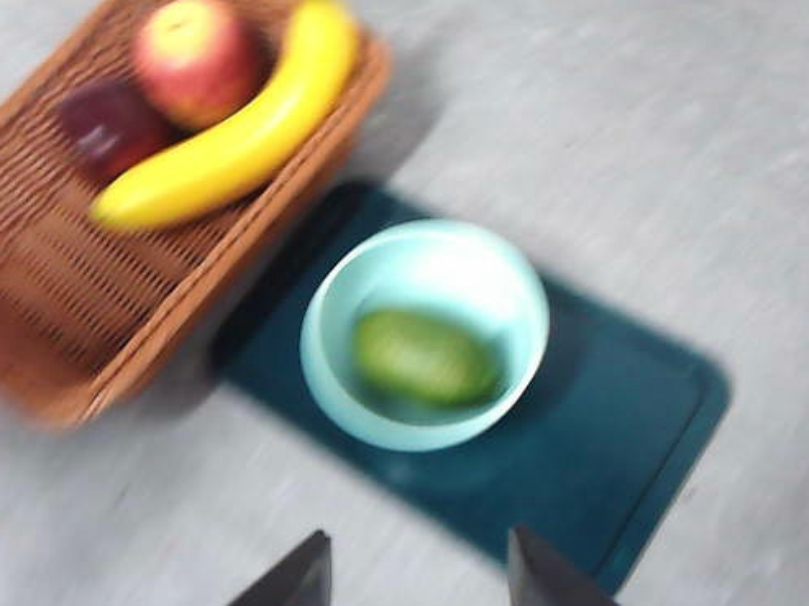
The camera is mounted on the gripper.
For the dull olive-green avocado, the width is 4 centimeters.
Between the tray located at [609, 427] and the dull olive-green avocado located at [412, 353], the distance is 12 centimeters.
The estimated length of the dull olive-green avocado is 8 centimeters.
